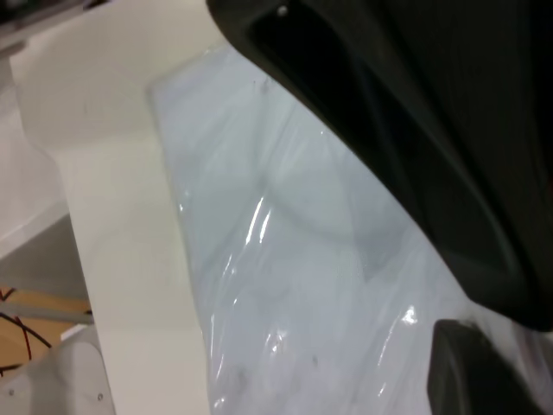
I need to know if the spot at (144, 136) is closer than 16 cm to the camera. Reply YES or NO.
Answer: NO
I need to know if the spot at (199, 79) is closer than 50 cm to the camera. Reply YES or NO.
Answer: YES
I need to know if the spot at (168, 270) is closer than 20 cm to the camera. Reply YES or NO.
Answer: NO
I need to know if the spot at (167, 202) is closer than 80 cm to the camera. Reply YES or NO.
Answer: YES
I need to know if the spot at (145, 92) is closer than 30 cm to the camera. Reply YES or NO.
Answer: NO
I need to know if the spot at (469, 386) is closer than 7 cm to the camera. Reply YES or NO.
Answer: NO
